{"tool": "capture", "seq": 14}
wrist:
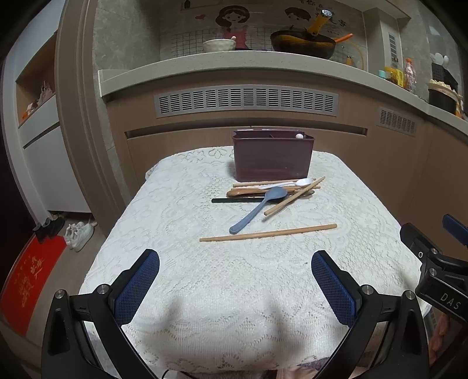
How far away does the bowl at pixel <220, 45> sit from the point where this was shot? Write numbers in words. Forty-two centimetres
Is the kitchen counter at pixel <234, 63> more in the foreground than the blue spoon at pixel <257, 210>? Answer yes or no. No
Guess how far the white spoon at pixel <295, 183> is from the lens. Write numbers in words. Thirty-nine centimetres
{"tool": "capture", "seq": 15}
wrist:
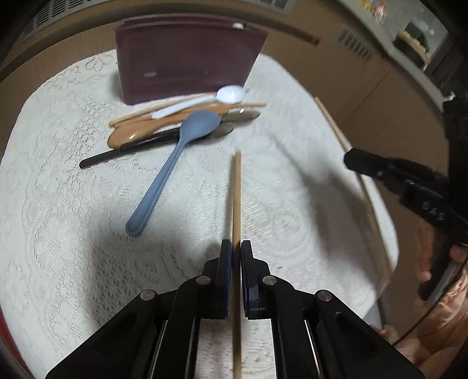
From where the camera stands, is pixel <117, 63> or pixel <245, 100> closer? Pixel <117, 63>
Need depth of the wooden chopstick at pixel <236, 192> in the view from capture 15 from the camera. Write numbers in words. Sixteen centimetres
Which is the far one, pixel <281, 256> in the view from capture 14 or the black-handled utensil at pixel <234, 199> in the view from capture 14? The black-handled utensil at pixel <234, 199> in the view from capture 14
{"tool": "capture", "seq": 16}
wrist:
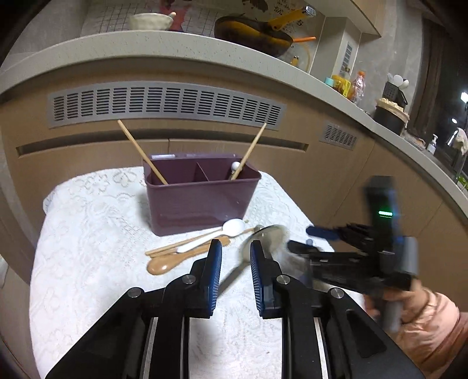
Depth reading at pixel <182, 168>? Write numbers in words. Thirty centimetres
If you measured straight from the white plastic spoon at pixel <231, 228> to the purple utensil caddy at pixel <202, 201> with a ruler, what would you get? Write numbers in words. Nine centimetres
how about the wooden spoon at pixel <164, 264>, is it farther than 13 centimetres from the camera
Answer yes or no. Yes
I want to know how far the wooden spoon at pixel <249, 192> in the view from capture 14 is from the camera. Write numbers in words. Thirty-six centimetres
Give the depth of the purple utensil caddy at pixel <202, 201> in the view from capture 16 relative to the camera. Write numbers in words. Twenty-seven centimetres
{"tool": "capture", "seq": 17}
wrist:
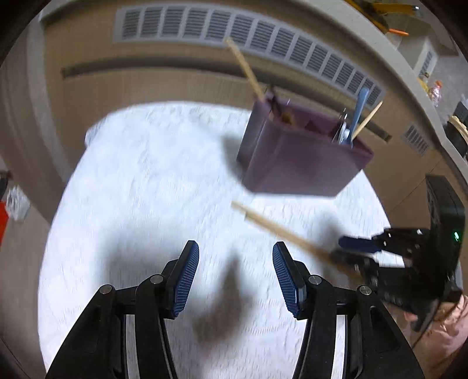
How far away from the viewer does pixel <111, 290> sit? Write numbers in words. Six centimetres
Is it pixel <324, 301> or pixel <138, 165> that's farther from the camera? Pixel <138, 165>
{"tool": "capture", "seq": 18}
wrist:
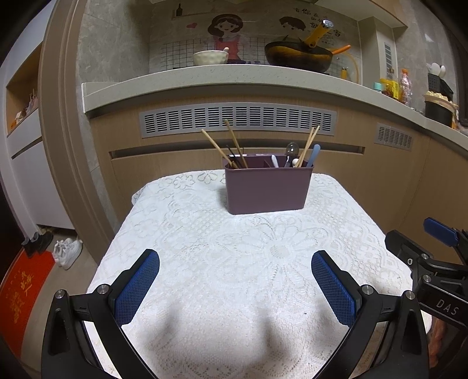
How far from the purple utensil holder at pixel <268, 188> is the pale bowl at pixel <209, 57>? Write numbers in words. Forty-two centimetres
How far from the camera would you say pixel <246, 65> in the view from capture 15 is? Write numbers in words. Twenty centimetres
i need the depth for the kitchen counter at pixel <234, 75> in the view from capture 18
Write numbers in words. Thirty-seven centimetres
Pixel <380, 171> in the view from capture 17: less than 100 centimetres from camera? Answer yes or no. Yes
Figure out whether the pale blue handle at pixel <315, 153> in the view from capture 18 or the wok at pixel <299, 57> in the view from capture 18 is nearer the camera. The pale blue handle
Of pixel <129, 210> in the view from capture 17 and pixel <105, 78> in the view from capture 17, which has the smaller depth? Pixel <129, 210> in the view from capture 17
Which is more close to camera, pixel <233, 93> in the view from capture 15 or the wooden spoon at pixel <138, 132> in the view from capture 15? The wooden spoon at pixel <138, 132> in the view from capture 15
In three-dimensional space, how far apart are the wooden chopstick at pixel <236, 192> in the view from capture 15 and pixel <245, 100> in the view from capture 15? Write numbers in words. Sixteen centimetres
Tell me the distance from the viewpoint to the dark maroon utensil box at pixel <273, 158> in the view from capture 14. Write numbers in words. Thirty-eight centimetres
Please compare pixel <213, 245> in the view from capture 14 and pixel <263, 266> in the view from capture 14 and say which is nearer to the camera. Pixel <263, 266> in the view from capture 14
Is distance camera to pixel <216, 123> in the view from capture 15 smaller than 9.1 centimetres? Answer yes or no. No
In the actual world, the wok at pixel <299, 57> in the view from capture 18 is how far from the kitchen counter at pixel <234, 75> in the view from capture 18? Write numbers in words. Thirty-four centimetres
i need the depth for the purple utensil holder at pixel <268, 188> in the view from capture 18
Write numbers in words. Thirty-five centimetres
